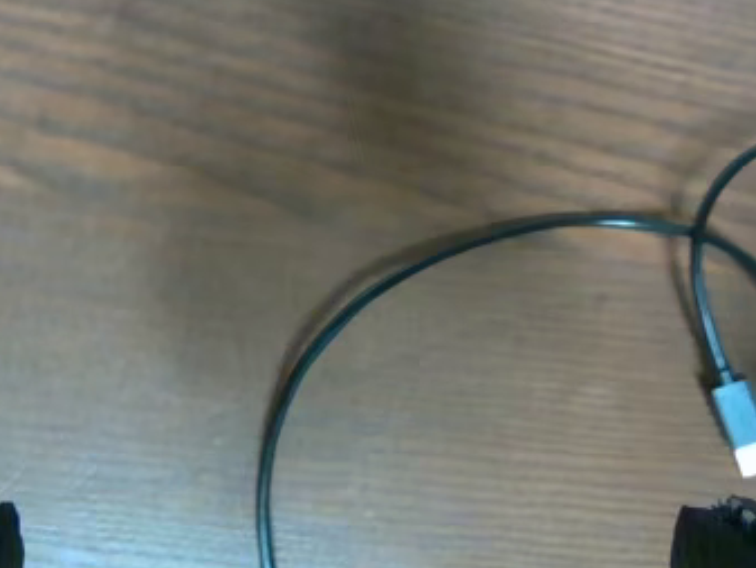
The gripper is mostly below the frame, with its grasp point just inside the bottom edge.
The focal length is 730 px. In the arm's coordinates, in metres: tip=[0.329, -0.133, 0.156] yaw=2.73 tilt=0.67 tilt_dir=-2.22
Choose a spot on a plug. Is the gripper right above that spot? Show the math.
Plug: pixel (739, 414)
Where the gripper would land: (261, 470)
Gap right in the picture ≈ 0.181 m
Gap up in the picture ≈ 0.021 m
Picture right, in the arm's axes = (cos(yaw), sin(yaw)) = (cos(2.73), sin(2.73)) = (-0.916, 0.400)
Picture up, in the arm's axes = (-sin(yaw), cos(yaw)) = (-0.400, -0.916)
Move = gap right · picture right + gap up · picture up = 0.181 · (-0.916, 0.400) + 0.021 · (-0.400, -0.916) = (-0.174, 0.053) m
Target = tip + move = (0.329, -0.133) + (-0.174, 0.053) = (0.155, -0.080) m
Distance to move = √((-0.174)² + 0.053²) = 0.182 m
Lined up (within 0.02 m)? 0.182 ≥ 0.02, so no
